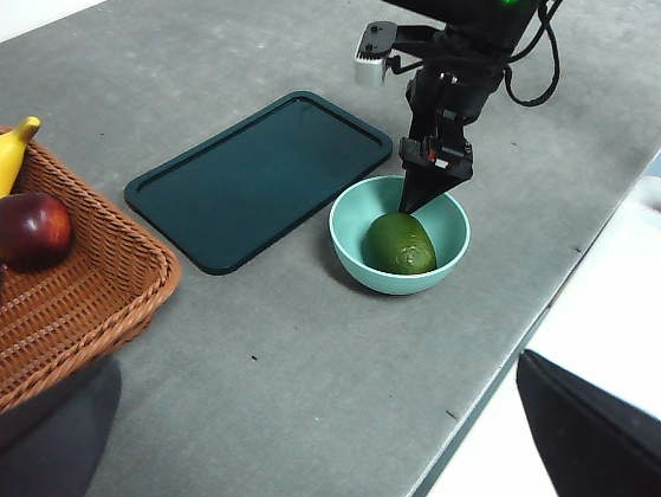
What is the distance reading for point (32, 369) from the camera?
1.359 feet

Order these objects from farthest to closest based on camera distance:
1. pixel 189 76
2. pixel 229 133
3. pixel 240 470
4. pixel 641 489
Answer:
pixel 189 76 → pixel 229 133 → pixel 240 470 → pixel 641 489

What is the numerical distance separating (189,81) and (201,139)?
125 mm

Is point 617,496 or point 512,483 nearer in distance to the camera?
point 617,496

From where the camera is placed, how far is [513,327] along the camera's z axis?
1.512ft

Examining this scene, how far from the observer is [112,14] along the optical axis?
0.81 meters

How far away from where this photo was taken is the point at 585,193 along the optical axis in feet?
1.87

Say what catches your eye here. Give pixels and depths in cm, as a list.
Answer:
- teal bowl [348, 207]: 49.0 cm
- avocado [397, 244]: 45.8 cm
- dark red fruit [30, 230]: 43.8 cm
- dark flat tray [254, 172]: 57.6 cm
- wicker basket [77, 297]: 45.9 cm

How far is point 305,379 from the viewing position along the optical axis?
42.5cm

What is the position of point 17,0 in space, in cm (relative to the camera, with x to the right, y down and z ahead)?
(-44.1, -34.9, 74.4)

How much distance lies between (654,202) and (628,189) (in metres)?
0.03

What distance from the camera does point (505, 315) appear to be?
1.536ft

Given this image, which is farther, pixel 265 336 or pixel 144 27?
pixel 144 27

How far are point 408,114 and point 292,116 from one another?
14.2 cm

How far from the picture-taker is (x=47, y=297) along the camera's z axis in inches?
18.08

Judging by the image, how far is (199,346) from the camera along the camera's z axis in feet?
1.45

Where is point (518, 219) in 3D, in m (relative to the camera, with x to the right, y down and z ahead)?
(0.189, -0.029, 0.543)

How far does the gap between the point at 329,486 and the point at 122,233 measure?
25.6cm
